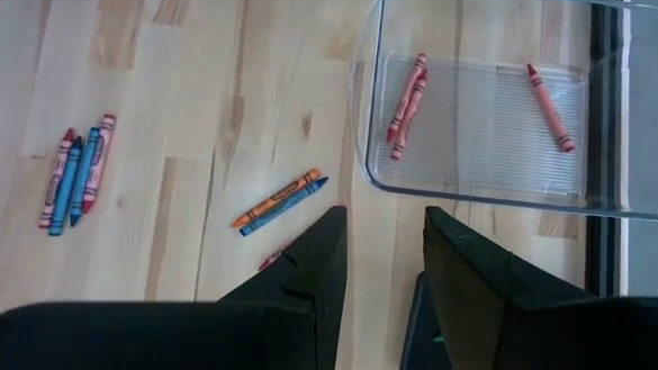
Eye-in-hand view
Question: Would the blue crayon at column 75, row 150 need to be moved right to sit directly in line with the unmoving gripper?
Answer: Yes

Question: gripper close to the red crayon at column 553, row 120: should it move right or left to line up?
Answer: right

Question: To line up with the orange crayon at column 308, row 178, does the gripper go right or left?
Answer: left

Question: With the orange crayon at column 308, row 178 as the reference, is the red crayon at column 553, row 120 down or up on screen?
Answer: up

Question: If the gripper moves 4.5 inches straight forward, do its fingertips undershoot the position level with the orange crayon at column 308, row 178?
Answer: Yes

